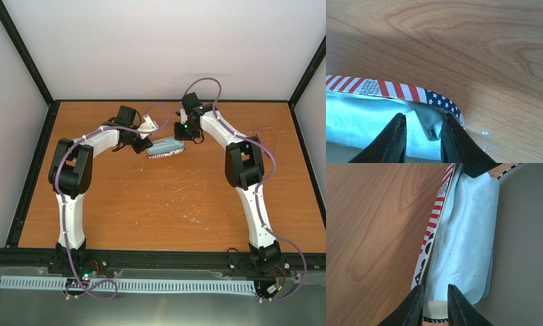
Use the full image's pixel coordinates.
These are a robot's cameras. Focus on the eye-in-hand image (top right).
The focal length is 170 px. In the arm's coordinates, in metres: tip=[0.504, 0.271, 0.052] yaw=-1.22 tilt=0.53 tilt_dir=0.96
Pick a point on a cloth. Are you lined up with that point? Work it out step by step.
Cloth: pixel (430, 125)
Where the gripper would land: (426, 116)
Offset right in the picture ~ 0.000 m
Offset up in the picture ~ -0.008 m
Picture right, in the arm's axes = (cos(yaw), sin(yaw)) = (cos(-1.22), sin(-1.22)) = (0.344, -0.939)
Picture up, in the arm's axes = (-sin(yaw), cos(yaw)) = (0.939, 0.344)
Move = offset right * picture right + offset up * picture up = 0.000 * (0.344, -0.939) + (-0.008) * (0.939, 0.344) = (-0.008, -0.003) m
Goal = tip + move = (0.504, 0.271) + (-0.008, -0.003) = (0.496, 0.268) m
Distance to move = sqrt((-0.008)**2 + (-0.003)**2) = 0.009 m
Lined up (within 0.02 m)? 0.009 < 0.02, so yes
